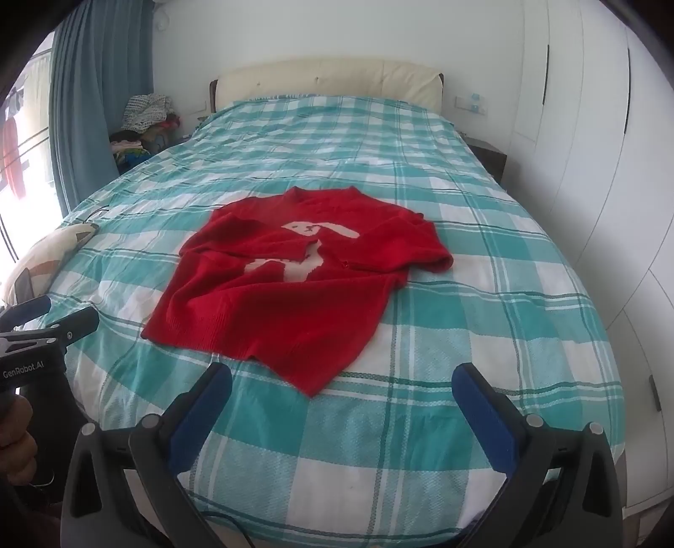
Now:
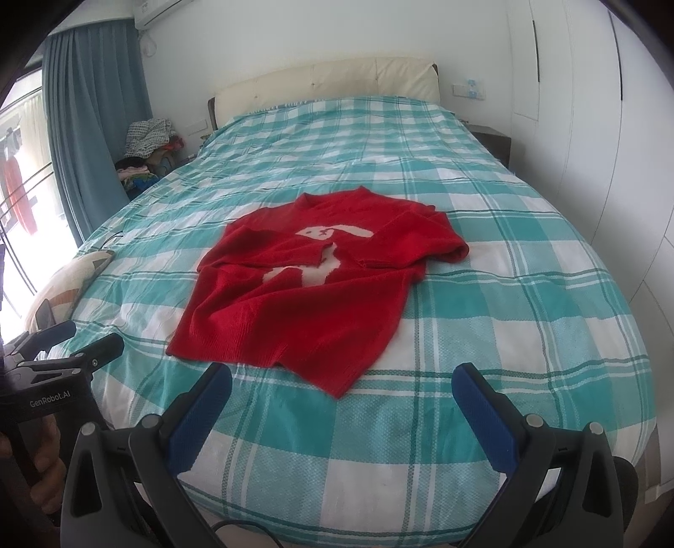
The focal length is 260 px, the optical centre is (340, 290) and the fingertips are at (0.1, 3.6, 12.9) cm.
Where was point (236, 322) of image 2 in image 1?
[214, 311]
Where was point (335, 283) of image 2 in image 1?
[317, 281]
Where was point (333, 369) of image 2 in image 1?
[308, 368]
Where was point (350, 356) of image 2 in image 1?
[326, 357]
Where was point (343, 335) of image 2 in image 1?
[321, 335]
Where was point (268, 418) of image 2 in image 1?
[239, 412]
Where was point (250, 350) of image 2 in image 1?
[226, 341]
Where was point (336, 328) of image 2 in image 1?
[314, 326]
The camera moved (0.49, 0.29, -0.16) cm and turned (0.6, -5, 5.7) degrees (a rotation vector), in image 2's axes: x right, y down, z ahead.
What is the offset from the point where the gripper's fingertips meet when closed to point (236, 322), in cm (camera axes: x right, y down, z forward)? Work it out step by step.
In image 1: (214, 311)
Lens distortion: small
Without the rotation = (214, 311) rotated by (-0.6, 5, -5.7) degrees = (243, 324)
Parallax in x = 243 − 236 = 7 px, too small to triangulate
Depth ≈ 31.1 cm
Right of the camera ≈ -13.3 cm
Down from the camera ≈ 4.1 cm
Offset = (right, down, depth) − fingertips = (-13.3, 4.1, 31.1) − (0.1, 3.6, 12.9) = (-13.4, 0.5, 18.2) cm
Is that point where the fingertips would close? no
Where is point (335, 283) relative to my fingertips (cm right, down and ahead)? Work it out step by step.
In image 1: (317, 281)
Lens distortion: small
Without the rotation = (317, 281) rotated by (-0.6, 5, -5.7) degrees = (339, 285)
Parallax in x = 339 − 335 = 4 px, too small to triangulate
Depth ≈ 33.2 cm
Right of the camera = (x − centre x) × depth ÷ focal length = (335 − 340) × 33.2 ÷ 260 = -0.6 cm
Down from the camera = (y − centre y) × depth ÷ focal length = (283 − 290) × 33.2 ÷ 260 = -0.9 cm
Offset = (right, down, depth) − fingertips = (-0.6, -0.9, 33.2) − (0.1, 3.6, 12.9) = (-0.7, -4.5, 20.3) cm
Is that point where the fingertips would close? no
